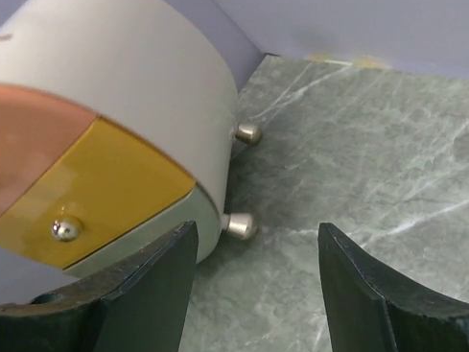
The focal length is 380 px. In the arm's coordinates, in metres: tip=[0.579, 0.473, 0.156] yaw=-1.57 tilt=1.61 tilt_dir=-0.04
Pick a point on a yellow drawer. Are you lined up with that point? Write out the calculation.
Yellow drawer: pixel (111, 181)
Where the gripper would land if lowered vertically: (405, 330)
Offset right in the picture ≈ -0.123 m
Offset up in the picture ≈ 0.092 m
Picture right, in the arm's axes = (cos(yaw), sin(yaw)) = (cos(-1.57), sin(-1.57)) = (0.001, -1.000)
Picture up, in the arm's axes = (-sin(yaw), cos(yaw)) = (1.000, 0.001)
Move = offset right * picture right + offset up * picture up = -0.123 * (0.001, -1.000) + 0.092 * (1.000, 0.001) = (0.092, 0.123) m
Target = tip + move = (0.579, 0.473) + (0.092, 0.123) = (0.671, 0.596) m
Length of the move = sqrt(0.092^2 + 0.123^2) = 0.154 m
Lined up (within 0.02 m)? 0.154 >= 0.02, so no
